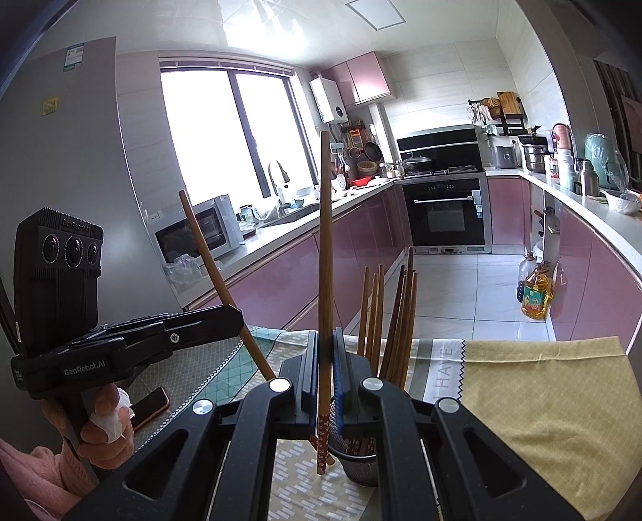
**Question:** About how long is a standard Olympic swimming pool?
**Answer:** 50 metres

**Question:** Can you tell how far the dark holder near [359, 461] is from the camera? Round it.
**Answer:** around 0.15 m

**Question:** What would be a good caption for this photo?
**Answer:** A gripper holds a chopstick upright above a dark holder in a kitchen.

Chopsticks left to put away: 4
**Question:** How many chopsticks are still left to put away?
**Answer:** There are 4 chopsticks left to put away.

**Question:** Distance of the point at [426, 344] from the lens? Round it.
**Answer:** around 0.35 m

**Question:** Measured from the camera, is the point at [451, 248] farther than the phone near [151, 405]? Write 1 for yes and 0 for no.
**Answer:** 1

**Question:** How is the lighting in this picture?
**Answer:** The room is bright with daylight, and the window is overexposed to white.

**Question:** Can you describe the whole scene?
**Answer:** A black gripper reaches over a cloth-covered table, holding a wooden chopstick near a dark cup with more chopsticks in it. Behind it is a kitchen with glossy mauve cabinets, white counters, an oven and a bright window. Someone's hand and pink sleeve are visible at the lower left.

